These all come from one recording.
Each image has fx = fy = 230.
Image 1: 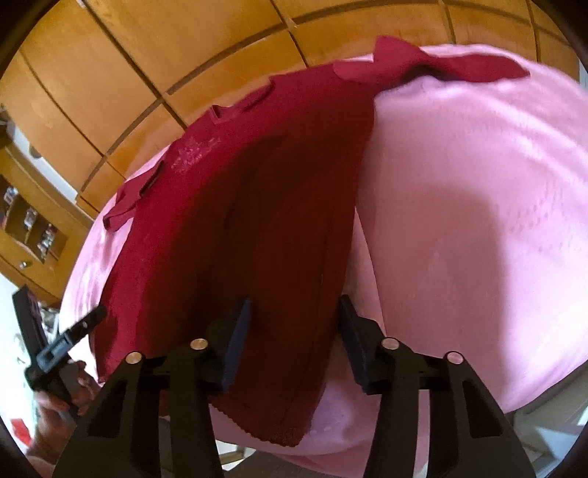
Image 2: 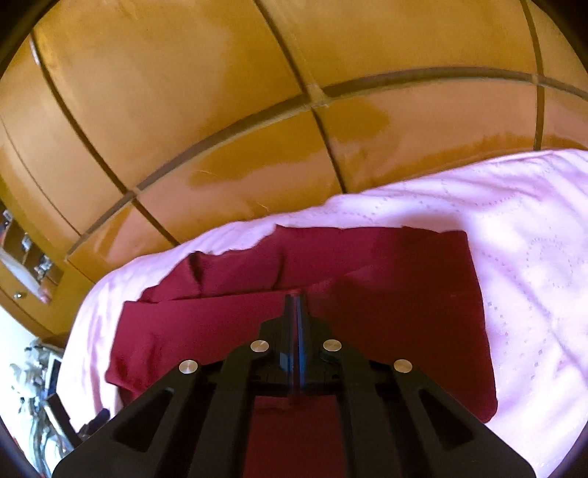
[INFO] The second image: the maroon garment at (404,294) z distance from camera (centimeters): 15.1
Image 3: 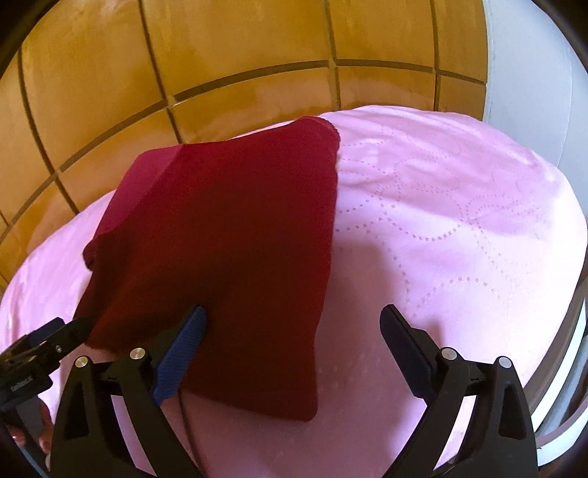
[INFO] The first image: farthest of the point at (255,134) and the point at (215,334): point at (255,134)
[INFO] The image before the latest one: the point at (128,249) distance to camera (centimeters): 48.7
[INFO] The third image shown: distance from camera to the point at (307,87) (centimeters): 42.3
